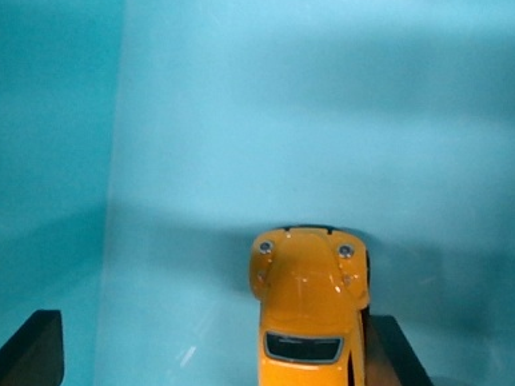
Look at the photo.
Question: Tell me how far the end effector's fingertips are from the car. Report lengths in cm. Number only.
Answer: 5.1

